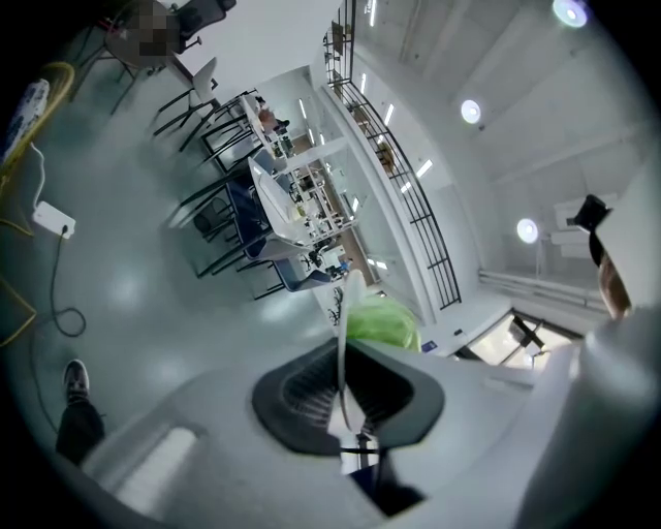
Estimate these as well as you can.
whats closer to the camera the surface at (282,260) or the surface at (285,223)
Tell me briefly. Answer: Looks like the surface at (285,223).
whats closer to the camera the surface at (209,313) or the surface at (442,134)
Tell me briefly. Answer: Looks like the surface at (209,313).
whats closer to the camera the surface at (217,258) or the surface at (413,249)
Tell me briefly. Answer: Looks like the surface at (217,258).
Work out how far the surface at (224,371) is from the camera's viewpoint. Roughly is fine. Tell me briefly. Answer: Close to 0.8 meters.
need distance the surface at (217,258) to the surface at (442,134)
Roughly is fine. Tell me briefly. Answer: They're about 5.8 meters apart.
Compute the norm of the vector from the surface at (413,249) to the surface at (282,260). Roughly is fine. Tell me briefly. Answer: Best guess: 3.3 meters.
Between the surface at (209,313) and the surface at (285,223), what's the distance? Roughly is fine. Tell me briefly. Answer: 0.9 meters
